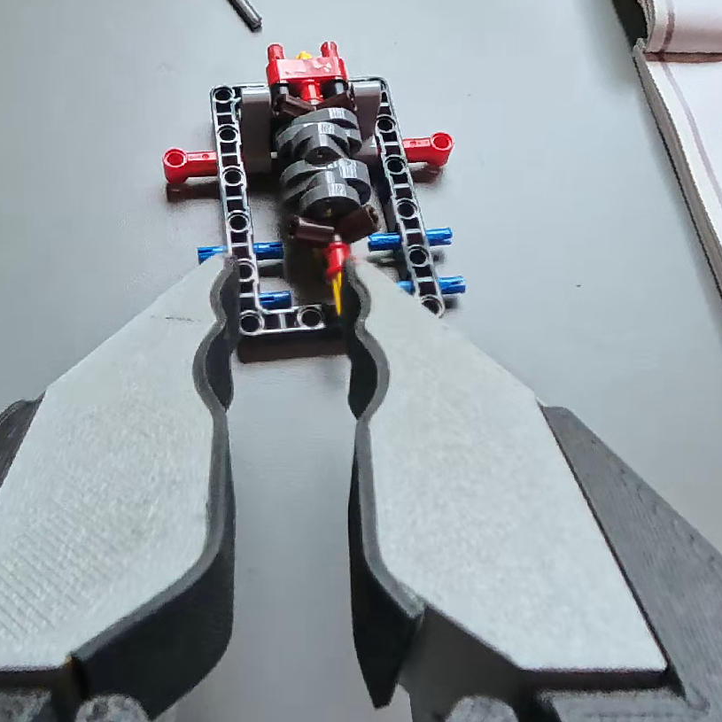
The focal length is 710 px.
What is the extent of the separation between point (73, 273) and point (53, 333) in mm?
19

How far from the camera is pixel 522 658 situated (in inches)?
2.65

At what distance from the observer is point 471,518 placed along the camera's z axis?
3.18 inches

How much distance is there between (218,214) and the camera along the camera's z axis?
0.206 metres

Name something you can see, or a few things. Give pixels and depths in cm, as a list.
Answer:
- black frame assembly [235, 182]: 20.4 cm

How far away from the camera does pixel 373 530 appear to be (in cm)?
7.9

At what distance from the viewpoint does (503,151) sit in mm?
232

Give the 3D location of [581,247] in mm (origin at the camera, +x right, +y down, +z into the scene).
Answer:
(64, -35, 217)

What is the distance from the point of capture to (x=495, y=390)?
101mm

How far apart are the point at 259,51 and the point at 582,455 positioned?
0.200 meters

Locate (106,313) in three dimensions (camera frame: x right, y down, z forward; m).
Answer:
(-0.069, -0.014, 0.187)

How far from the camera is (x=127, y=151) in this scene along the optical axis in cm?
21.3

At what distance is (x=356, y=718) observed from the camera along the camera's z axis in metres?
0.152
